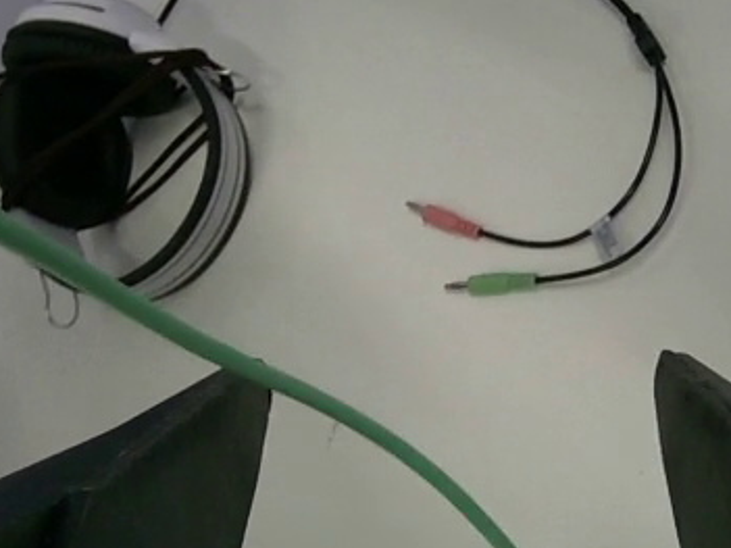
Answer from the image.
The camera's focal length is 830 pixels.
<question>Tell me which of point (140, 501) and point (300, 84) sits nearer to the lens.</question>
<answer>point (140, 501)</answer>
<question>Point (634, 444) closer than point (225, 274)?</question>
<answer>yes</answer>
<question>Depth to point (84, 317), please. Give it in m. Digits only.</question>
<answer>0.553</answer>
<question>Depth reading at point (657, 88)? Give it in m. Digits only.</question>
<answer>0.345</answer>
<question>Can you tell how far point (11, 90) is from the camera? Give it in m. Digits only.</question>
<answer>0.511</answer>
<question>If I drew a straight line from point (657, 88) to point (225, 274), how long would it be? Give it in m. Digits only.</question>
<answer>0.260</answer>
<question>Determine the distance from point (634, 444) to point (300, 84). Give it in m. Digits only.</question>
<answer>0.303</answer>
